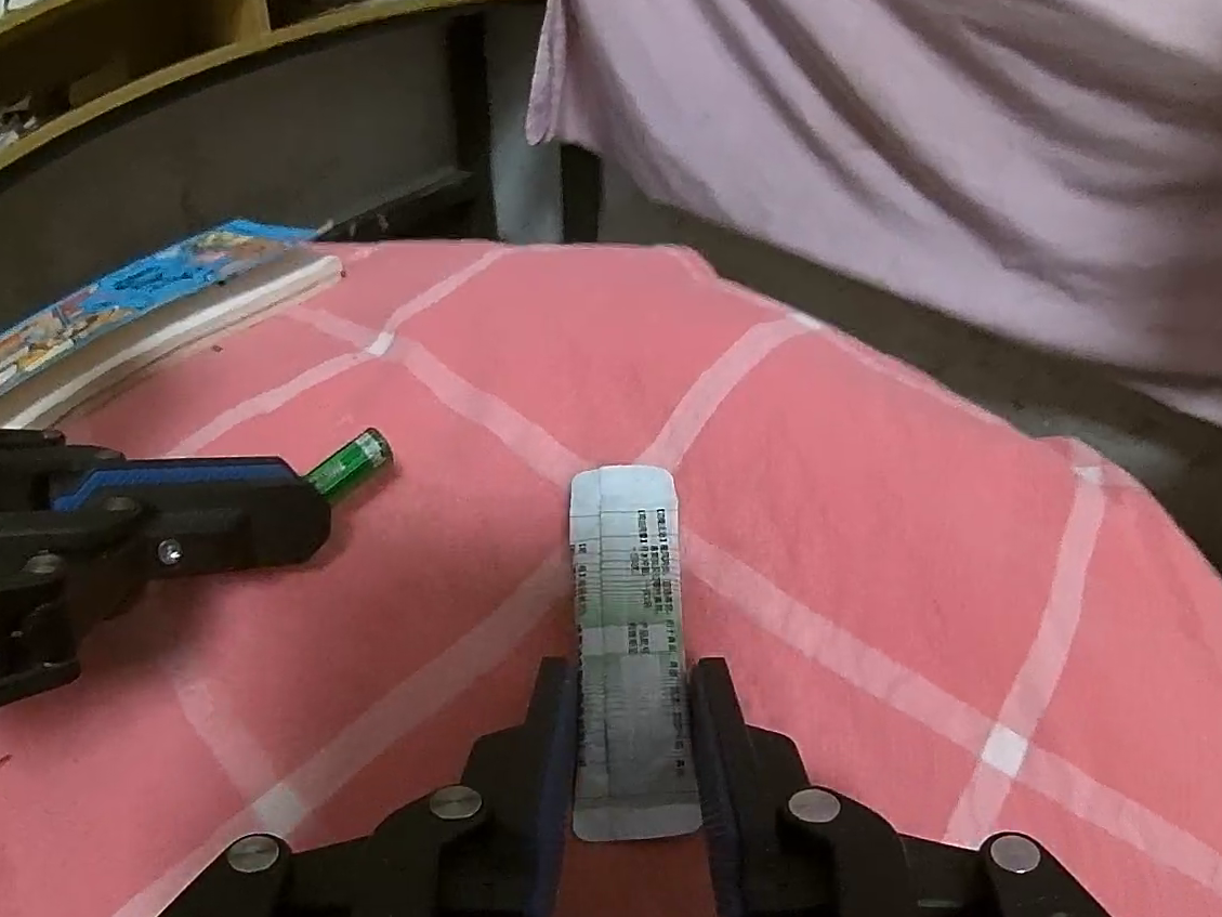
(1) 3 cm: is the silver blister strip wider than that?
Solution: Nope
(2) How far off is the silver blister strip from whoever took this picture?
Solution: 12.4 cm
